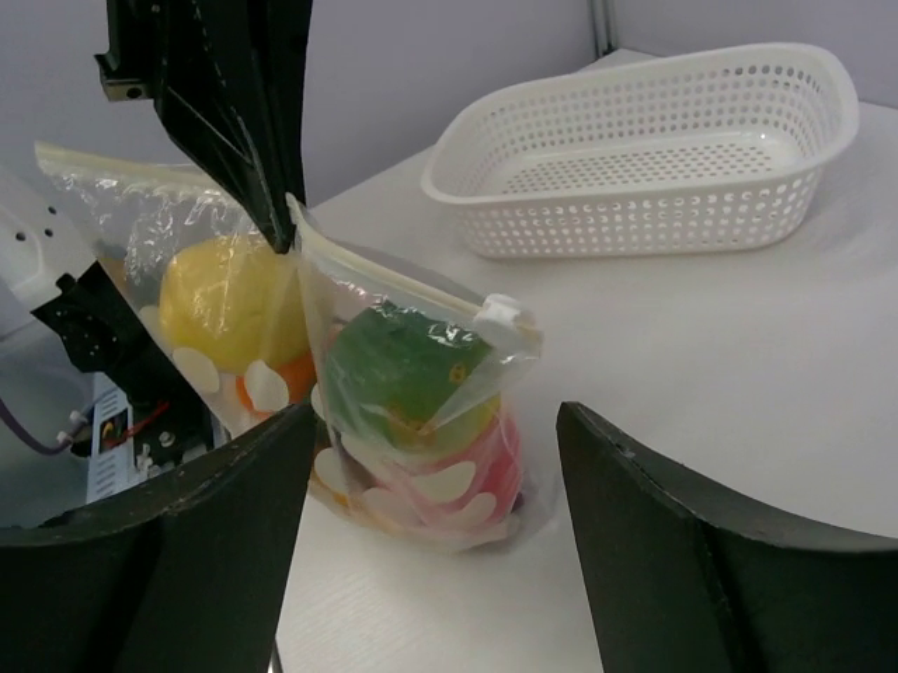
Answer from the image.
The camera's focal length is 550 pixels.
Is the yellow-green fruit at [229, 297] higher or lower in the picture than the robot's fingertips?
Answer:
higher
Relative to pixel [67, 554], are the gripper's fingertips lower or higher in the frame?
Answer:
higher
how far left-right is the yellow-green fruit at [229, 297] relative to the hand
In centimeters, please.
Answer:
9.8 cm left
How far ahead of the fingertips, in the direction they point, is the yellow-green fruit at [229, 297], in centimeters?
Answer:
9.9 cm
